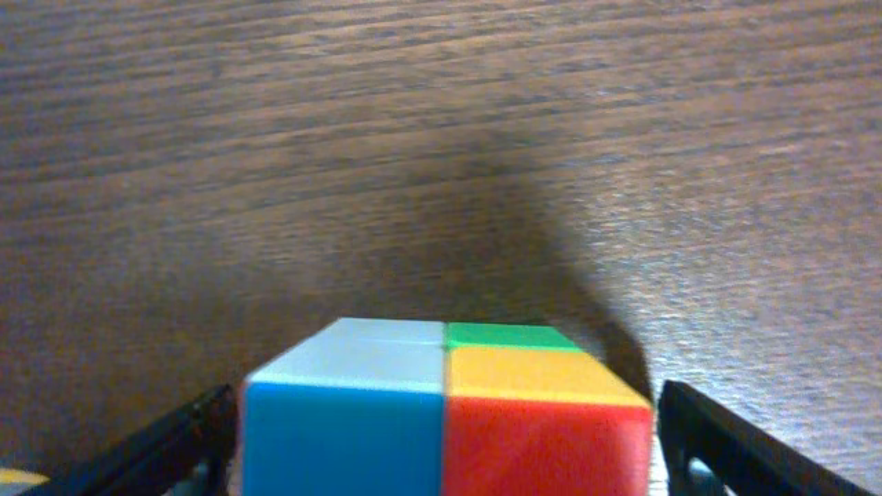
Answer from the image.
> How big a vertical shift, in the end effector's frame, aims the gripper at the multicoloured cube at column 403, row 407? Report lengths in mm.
33 up
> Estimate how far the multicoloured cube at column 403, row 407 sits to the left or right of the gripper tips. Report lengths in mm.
3 to the left
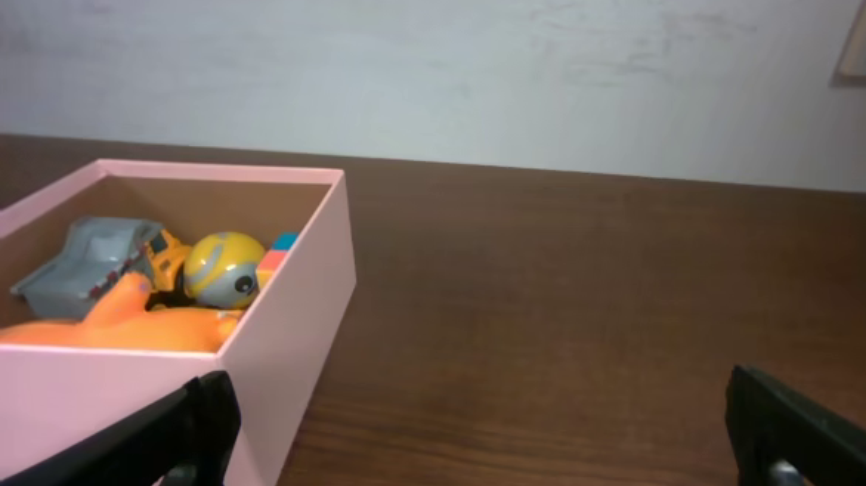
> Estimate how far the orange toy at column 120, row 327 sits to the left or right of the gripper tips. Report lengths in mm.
187 to the left
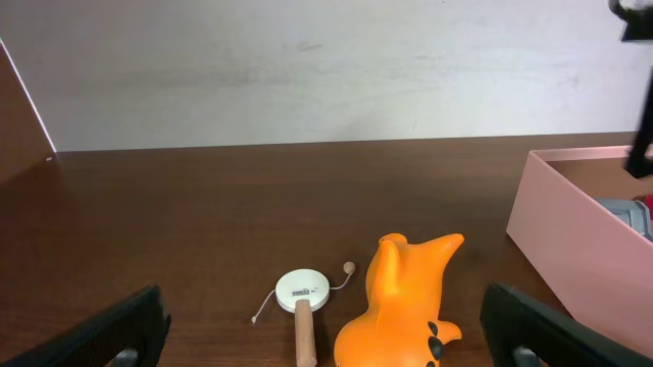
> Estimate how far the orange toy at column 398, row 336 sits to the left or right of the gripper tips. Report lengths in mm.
45 to the right
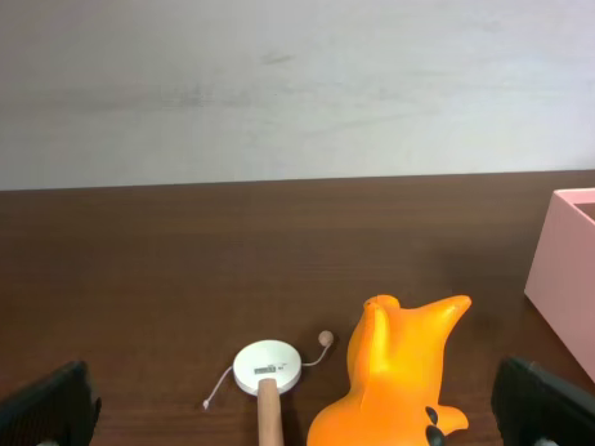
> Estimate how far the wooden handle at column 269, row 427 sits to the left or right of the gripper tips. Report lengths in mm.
17 to the left
